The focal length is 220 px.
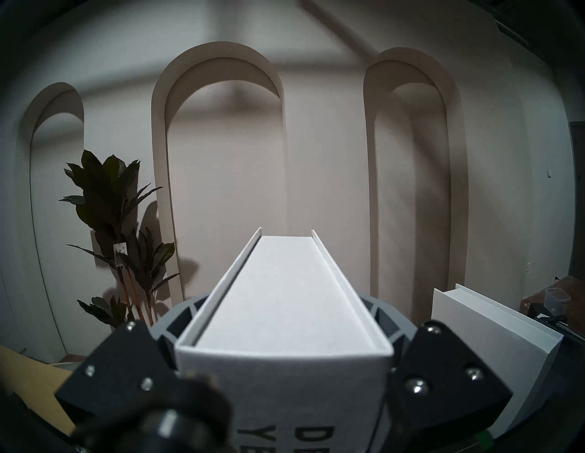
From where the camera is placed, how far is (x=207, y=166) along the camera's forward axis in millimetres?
1446

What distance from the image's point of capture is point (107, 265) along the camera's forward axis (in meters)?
1.275

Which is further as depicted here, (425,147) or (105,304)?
(425,147)

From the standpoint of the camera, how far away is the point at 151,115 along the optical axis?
1.200m

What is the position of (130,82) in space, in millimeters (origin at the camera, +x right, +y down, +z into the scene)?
(-961, -875, 1152)

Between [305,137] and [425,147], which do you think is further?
[425,147]

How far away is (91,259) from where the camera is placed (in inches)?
55.98

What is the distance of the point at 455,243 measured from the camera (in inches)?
62.80

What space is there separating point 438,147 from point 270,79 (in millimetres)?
1343

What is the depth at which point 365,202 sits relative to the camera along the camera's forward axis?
1.374m

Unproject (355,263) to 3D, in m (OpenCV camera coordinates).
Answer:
(0.438, 0.246, 1.412)

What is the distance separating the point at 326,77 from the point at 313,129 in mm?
336

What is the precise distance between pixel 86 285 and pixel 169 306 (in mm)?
791

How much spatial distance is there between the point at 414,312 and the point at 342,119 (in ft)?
5.192

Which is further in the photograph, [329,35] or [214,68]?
[214,68]

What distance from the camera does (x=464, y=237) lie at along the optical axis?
1493mm

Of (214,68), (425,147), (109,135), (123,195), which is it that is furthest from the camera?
(425,147)

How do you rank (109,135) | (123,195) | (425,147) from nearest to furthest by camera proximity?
1. (123,195)
2. (109,135)
3. (425,147)

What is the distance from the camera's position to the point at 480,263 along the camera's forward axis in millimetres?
1504

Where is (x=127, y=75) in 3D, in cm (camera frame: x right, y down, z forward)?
(-98.7, -92.6, 114.4)

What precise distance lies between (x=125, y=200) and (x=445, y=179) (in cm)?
220.4

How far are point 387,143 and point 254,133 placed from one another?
943 millimetres

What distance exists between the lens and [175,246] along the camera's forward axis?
148.9cm
